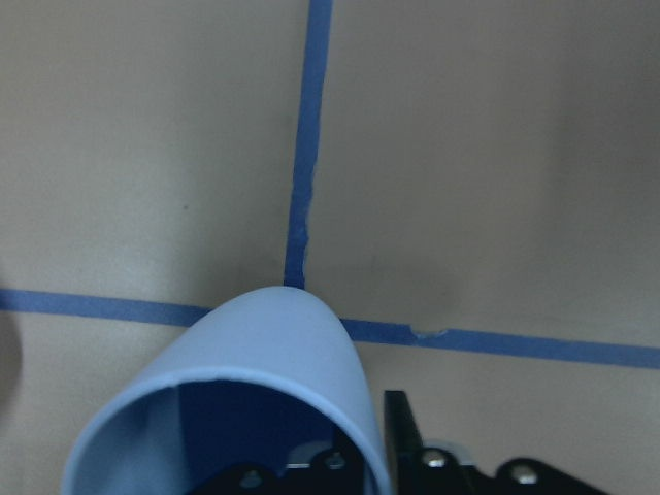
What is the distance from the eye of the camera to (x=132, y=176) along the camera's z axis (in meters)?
0.212

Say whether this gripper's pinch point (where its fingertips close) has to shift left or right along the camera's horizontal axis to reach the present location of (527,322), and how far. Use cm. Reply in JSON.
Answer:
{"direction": "right", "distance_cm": 7.7}

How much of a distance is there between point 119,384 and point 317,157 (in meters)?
0.140

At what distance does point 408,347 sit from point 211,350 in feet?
0.336

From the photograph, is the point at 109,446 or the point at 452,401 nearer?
the point at 109,446

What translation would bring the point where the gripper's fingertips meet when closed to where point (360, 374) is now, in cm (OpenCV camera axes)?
(-0.2, -0.9, 2.2)

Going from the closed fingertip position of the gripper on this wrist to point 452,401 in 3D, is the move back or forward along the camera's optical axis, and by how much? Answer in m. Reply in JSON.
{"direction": "forward", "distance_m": 0.063}

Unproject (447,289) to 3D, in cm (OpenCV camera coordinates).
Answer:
(5.1, 1.9, 21.8)

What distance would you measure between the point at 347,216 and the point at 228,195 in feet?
0.176

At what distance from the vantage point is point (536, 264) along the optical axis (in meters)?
0.217

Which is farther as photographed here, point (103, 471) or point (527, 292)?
point (527, 292)

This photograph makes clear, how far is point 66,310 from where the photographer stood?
217mm

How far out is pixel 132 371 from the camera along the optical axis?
0.727 feet

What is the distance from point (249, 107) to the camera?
0.209 meters

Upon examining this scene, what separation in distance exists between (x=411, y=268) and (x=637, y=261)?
103 mm

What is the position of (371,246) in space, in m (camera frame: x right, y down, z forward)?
(0.017, 0.000, 0.216)

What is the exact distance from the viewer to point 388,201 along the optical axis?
21.4cm

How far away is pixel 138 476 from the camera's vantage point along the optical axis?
0.508 ft

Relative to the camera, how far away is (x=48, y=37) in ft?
0.675

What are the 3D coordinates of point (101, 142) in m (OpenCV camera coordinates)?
(-0.103, -0.046, 0.210)

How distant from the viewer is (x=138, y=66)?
207 mm

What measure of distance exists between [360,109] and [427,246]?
0.223 feet

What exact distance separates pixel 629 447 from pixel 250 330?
0.193 m

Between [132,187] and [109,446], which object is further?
[132,187]

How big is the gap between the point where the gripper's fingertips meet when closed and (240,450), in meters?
0.074
